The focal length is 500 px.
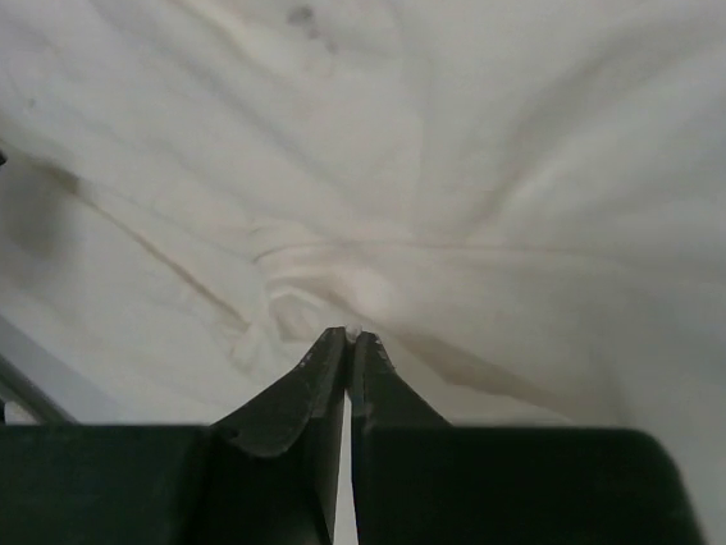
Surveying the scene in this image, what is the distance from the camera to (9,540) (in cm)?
3.0

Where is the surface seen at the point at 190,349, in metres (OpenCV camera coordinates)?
(-0.092, 0.042, 0.268)

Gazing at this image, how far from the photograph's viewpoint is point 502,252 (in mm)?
169

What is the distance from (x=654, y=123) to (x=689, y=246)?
36 mm

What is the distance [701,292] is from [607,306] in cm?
2.5

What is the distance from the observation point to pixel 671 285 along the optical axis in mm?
145

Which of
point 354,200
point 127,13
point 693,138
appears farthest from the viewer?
point 127,13

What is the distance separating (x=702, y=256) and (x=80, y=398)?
1.209 ft

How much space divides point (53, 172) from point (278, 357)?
0.628 feet

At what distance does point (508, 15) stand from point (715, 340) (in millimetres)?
115

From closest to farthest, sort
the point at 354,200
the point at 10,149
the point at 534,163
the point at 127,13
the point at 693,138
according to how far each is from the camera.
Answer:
the point at 693,138 → the point at 534,163 → the point at 354,200 → the point at 127,13 → the point at 10,149

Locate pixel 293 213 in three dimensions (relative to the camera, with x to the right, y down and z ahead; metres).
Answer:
(-0.029, -0.025, 0.213)

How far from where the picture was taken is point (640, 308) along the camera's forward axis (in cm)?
15.0

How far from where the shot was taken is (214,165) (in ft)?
0.761

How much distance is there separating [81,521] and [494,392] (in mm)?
170

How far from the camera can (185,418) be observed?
28.3 centimetres

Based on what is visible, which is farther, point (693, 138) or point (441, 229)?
point (441, 229)

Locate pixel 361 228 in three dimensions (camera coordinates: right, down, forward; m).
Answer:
(0.000, -0.017, 0.197)

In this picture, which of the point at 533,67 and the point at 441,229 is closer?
the point at 533,67

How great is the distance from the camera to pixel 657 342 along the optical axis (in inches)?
5.88

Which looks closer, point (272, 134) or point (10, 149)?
point (272, 134)

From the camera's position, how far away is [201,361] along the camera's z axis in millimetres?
264

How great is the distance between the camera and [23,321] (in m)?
0.364
